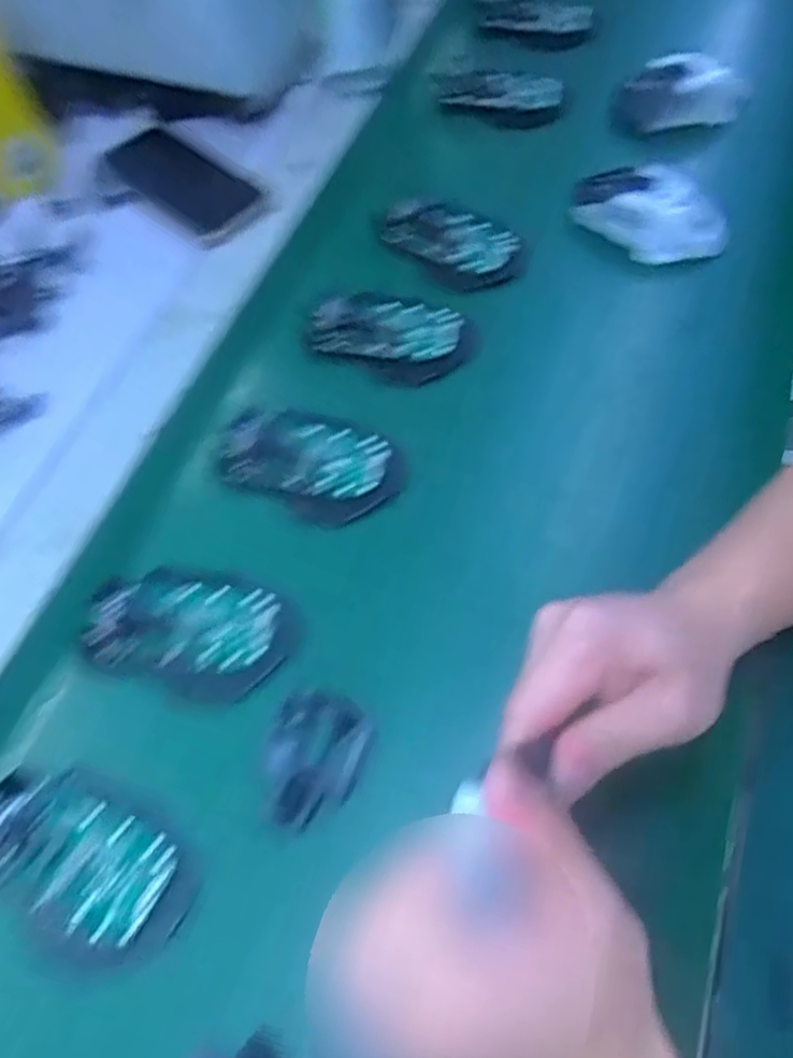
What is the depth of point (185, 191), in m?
0.609
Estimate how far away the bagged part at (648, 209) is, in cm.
57.6
